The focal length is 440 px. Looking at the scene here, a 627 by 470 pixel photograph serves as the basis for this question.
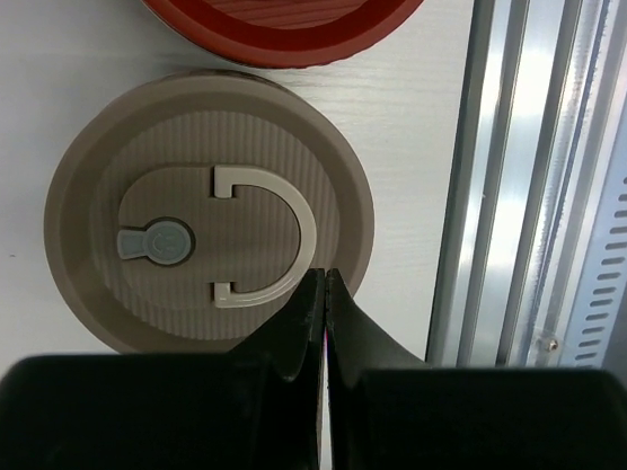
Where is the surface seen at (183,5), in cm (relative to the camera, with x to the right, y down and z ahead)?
(-3.8, -6.8, 12.8)

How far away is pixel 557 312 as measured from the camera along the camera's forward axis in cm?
28.9

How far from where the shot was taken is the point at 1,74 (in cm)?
17.6

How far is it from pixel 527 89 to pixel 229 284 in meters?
0.182

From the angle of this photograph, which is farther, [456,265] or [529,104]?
[456,265]

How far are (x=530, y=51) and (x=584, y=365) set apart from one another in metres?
0.230

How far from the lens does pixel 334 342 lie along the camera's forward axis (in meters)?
0.086

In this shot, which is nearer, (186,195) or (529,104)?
(186,195)

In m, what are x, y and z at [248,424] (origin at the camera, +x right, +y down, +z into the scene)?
(-0.005, 0.015, 0.035)

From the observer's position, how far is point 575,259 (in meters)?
0.276

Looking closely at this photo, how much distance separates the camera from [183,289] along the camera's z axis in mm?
161

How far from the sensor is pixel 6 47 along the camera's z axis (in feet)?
0.568

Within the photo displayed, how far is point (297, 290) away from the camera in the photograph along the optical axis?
0.123 metres

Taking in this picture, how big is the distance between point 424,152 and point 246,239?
4.60 inches

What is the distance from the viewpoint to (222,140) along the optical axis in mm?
148

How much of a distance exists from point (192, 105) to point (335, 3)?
56 millimetres

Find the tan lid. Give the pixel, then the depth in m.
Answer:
(89,178), 0.141 m

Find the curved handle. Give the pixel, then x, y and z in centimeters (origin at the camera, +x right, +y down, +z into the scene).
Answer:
(308, 230), at (-0.2, -0.2, 16.3)

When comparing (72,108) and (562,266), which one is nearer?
(72,108)
